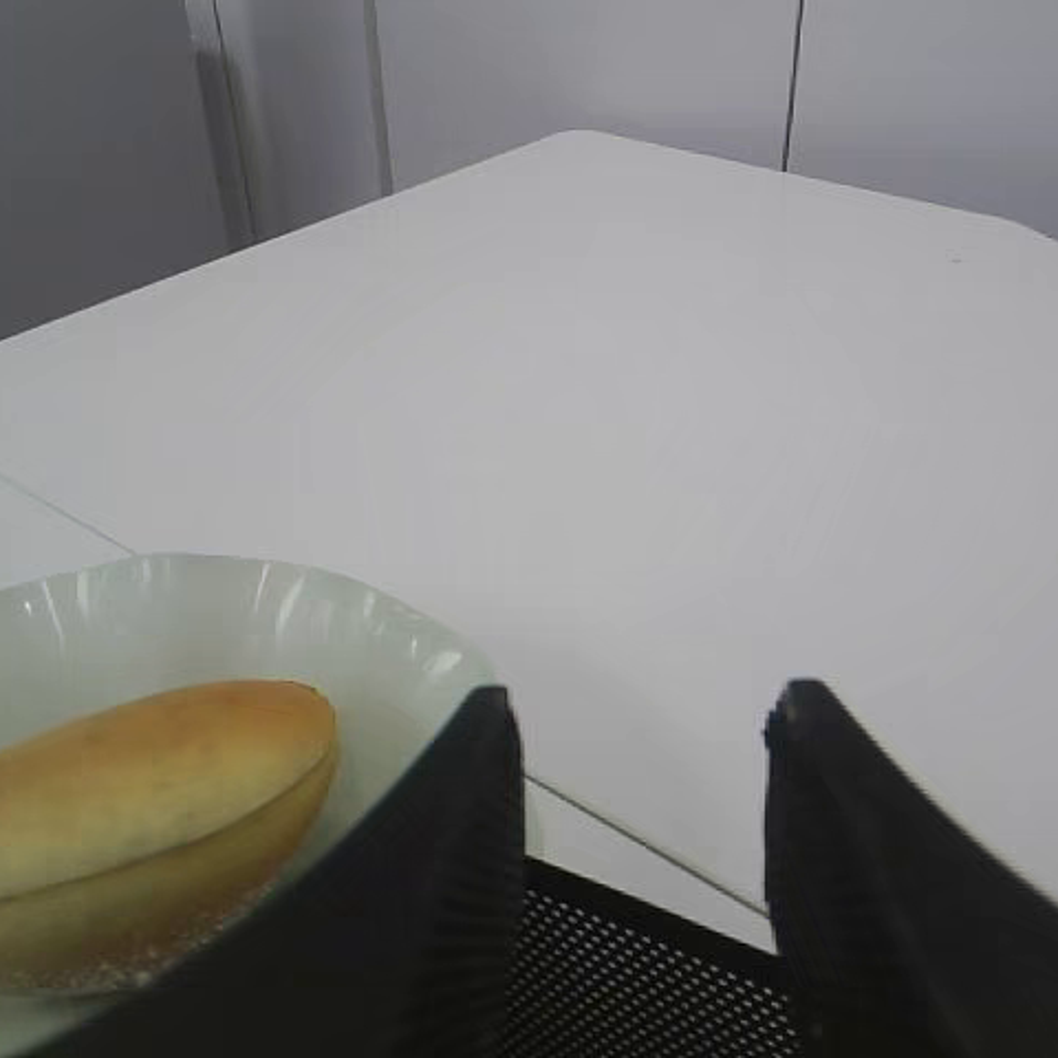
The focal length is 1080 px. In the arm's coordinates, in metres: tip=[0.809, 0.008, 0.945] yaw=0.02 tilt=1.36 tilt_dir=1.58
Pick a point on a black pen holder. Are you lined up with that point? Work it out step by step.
Black pen holder: pixel (646, 979)
Where the gripper would land if it went straight down: below the picture
Gap right in the picture ≈ 0.006 m
Gap up in the picture ≈ 0.024 m
Picture right, in the arm's axes = (cos(yaw), sin(yaw)) = (cos(0.02), sin(0.02)) = (1.000, 0.020)
Picture up, in the arm's axes = (-sin(yaw), cos(yaw)) = (-0.020, 1.000)
Move = gap right × picture right + gap up × picture up = 0.006 × (1.000, 0.020) + 0.024 × (-0.020, 1.000) = (0.006, 0.024) m
Goal = tip + move = (0.809, 0.008) + (0.006, 0.024) = (0.815, 0.032) m
Length of the move = √(0.006² + 0.024²) = 0.025 m
Lined up (within 0.02 m)? 0.025 ≥ 0.02, so no
